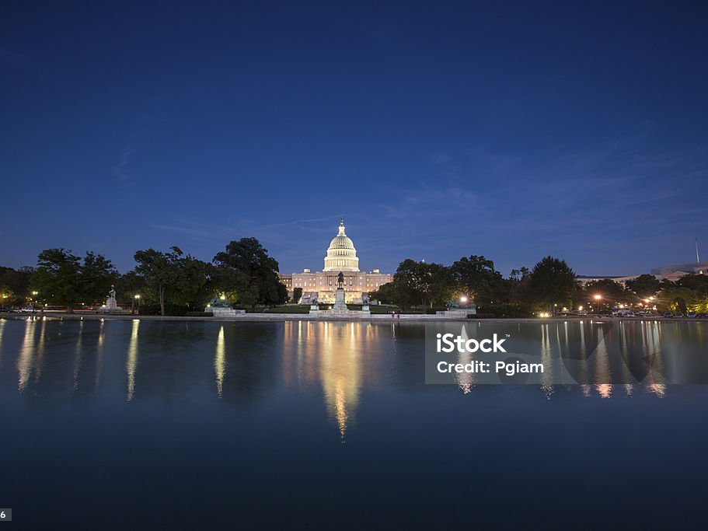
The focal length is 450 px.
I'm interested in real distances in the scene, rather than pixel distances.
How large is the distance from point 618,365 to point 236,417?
1451 cm

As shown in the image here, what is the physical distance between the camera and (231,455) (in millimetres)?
7343

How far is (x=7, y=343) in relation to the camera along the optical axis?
23.3 m

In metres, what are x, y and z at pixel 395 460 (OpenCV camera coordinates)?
(0.68, 3.15, 7.27)

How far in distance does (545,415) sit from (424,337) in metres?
19.7

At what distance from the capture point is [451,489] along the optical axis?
6.30 meters

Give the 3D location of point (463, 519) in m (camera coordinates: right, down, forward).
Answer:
(1.34, 3.11, 5.52)

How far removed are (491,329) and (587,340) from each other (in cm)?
1146

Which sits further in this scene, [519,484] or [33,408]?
[33,408]

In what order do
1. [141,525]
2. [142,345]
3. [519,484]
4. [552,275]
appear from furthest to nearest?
[552,275] > [142,345] > [519,484] > [141,525]

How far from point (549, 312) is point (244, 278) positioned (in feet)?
147

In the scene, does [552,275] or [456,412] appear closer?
[456,412]

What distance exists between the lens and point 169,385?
12647mm

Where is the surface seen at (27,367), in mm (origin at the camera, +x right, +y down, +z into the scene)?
(-11376, 3559, 15500)

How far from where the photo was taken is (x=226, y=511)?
5.62 metres

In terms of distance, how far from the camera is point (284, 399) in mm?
11090

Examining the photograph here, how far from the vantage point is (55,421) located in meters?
9.10

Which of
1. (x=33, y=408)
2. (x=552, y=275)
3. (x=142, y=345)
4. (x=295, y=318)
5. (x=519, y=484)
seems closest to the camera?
(x=519, y=484)

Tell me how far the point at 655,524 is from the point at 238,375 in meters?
11.5

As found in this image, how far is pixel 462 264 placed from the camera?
7120 cm

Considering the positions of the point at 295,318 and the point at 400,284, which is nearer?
the point at 295,318

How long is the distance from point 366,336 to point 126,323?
1045 inches

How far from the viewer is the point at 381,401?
1099cm
